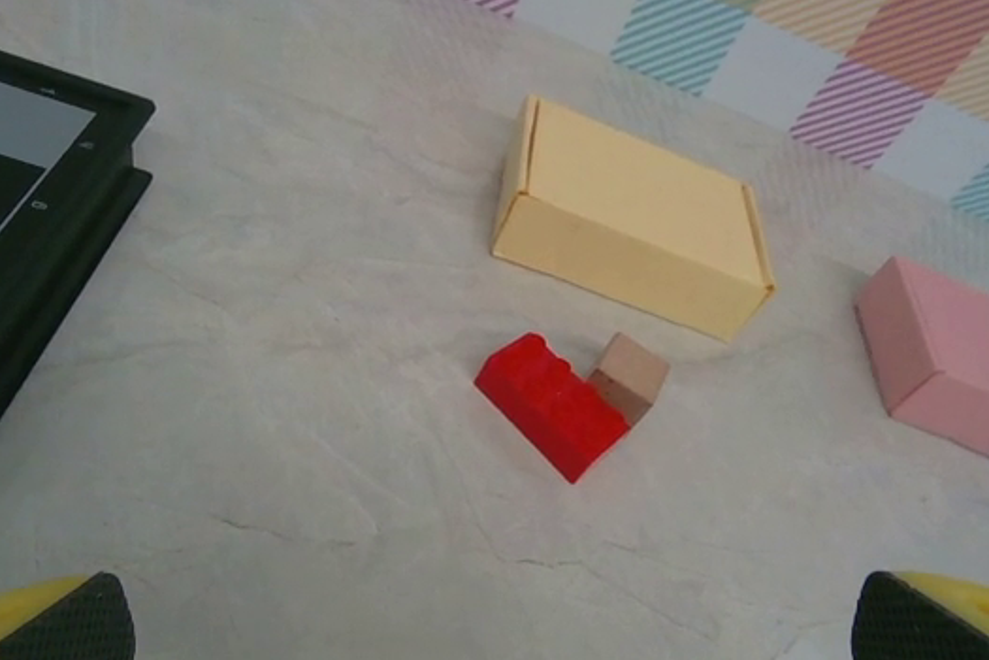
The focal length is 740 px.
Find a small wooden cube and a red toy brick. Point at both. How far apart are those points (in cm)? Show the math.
Small wooden cube: at (628, 378), depth ≈ 32.8 cm
Red toy brick: at (556, 408), depth ≈ 31.5 cm
Difference in the image plane ≈ 3.5 cm
Depth difference = 32.8 - 31.5 = 1.3 cm
Total distance = sqrt(difference in the image plane^2 + depth difference^2) = sqrt(3.5^2 + 1.3^2) = 3.7 cm
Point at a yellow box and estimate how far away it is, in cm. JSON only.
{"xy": [611, 214], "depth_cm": 39.0}
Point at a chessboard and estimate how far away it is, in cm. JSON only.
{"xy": [16, 180], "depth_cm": 26.7}
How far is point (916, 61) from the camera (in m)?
0.597
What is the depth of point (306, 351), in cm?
31.4
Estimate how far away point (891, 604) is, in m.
0.085
